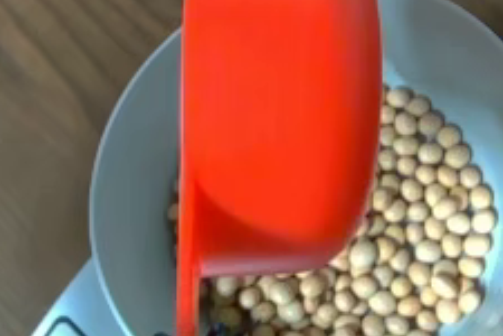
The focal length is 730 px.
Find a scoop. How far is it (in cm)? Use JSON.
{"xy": [282, 14], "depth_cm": 9.6}
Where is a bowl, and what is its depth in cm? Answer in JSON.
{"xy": [445, 59], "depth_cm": 19.1}
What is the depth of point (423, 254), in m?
0.20
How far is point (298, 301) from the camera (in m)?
0.21
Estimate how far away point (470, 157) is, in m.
0.20
